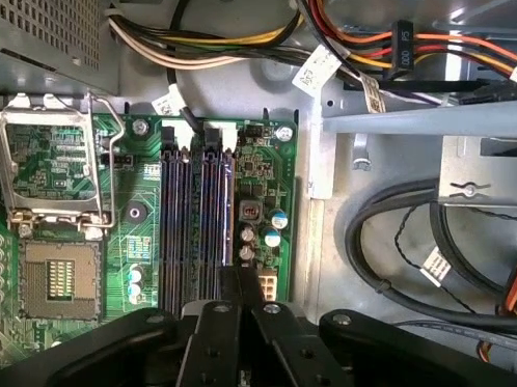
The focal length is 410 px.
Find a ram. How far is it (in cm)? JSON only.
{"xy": [228, 199], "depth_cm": 19.8}
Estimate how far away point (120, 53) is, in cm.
21.1
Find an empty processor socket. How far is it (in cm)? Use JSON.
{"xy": [58, 277], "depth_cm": 21.1}
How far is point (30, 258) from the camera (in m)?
0.208
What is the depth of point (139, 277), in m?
0.205
